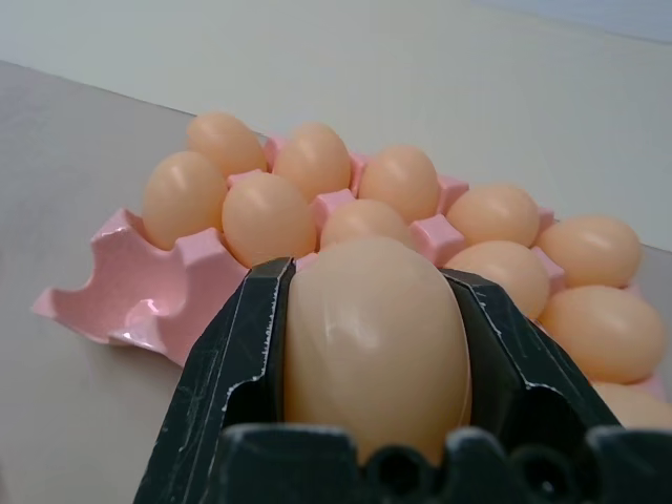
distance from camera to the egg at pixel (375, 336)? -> 7.1 cm
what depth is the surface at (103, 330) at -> 16.3 cm
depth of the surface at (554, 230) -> 19.6 cm
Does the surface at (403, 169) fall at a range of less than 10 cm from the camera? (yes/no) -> no
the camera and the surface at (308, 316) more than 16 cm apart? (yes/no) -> no
